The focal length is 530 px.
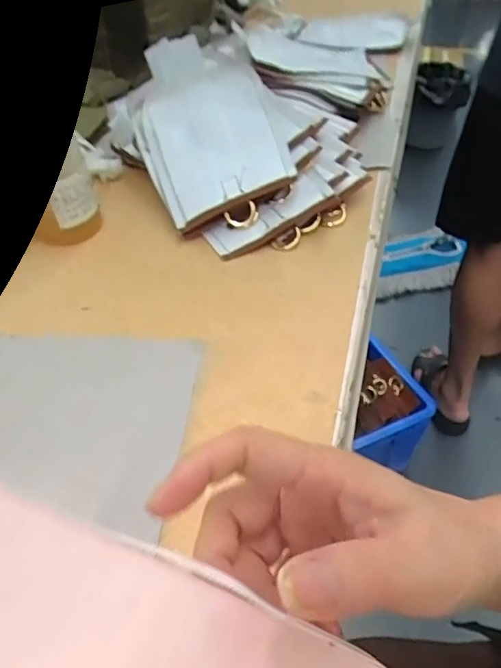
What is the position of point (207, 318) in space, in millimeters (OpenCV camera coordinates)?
(-35, -12, 421)

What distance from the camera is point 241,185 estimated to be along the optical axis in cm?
48.7

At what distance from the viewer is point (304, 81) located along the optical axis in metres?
0.62

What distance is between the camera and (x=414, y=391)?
1.05 m

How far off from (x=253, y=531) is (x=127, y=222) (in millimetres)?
381

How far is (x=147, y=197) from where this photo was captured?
542 millimetres

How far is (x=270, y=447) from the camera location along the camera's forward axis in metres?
0.20

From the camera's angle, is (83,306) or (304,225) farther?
(304,225)

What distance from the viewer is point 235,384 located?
0.37 metres

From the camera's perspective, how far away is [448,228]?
0.97 meters

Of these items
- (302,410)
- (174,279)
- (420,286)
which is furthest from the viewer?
(420,286)

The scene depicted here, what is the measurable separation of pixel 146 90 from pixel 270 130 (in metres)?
0.15

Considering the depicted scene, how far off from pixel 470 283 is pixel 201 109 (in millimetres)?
690

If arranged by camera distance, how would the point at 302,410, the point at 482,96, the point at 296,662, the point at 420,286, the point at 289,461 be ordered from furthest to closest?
the point at 420,286 → the point at 482,96 → the point at 302,410 → the point at 289,461 → the point at 296,662

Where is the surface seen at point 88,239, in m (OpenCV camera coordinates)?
(-0.152, -0.088, 0.496)

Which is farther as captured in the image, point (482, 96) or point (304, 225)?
point (482, 96)

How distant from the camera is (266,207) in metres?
0.50

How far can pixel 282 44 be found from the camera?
711mm

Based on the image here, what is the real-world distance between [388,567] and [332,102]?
576mm

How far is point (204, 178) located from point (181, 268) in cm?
9.8

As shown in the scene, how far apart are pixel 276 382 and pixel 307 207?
0.638 feet

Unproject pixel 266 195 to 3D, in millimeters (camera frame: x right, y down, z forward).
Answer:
(15, -129, 492)

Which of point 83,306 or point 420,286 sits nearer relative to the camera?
point 83,306
